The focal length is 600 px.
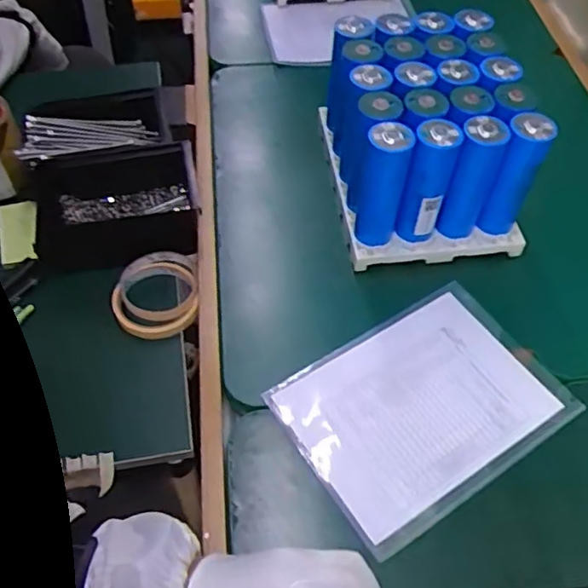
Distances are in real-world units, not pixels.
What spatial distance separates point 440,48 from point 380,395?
0.342 metres

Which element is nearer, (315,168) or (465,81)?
(465,81)

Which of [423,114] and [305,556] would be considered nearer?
[305,556]

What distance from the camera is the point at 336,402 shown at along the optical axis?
1.724 ft

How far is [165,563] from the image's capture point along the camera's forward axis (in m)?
0.390

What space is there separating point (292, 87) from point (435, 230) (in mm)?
333

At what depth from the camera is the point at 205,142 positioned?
73.0 cm

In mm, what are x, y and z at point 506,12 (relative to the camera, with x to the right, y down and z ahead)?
(462, -611, 1308)

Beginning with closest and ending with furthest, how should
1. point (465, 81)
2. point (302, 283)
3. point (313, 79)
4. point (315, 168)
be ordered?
1. point (465, 81)
2. point (302, 283)
3. point (315, 168)
4. point (313, 79)

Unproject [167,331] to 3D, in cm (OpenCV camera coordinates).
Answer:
(-12.8, 3.8, 61.1)

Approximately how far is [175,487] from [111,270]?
0.246m

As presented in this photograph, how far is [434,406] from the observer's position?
1.733 feet

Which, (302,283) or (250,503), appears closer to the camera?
(250,503)

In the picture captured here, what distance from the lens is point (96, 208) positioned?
2.294 feet

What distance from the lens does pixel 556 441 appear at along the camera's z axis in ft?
1.675

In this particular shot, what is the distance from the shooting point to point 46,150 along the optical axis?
690 mm

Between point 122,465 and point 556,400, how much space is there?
1.284 ft

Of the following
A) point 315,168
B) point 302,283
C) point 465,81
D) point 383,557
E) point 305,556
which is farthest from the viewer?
point 315,168

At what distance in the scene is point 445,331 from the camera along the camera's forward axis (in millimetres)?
574

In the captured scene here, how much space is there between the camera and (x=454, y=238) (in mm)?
614

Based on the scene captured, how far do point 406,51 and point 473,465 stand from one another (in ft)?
1.299

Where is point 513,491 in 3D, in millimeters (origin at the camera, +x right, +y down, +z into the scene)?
(176, 158, 484)

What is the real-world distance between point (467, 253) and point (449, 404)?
0.162 metres
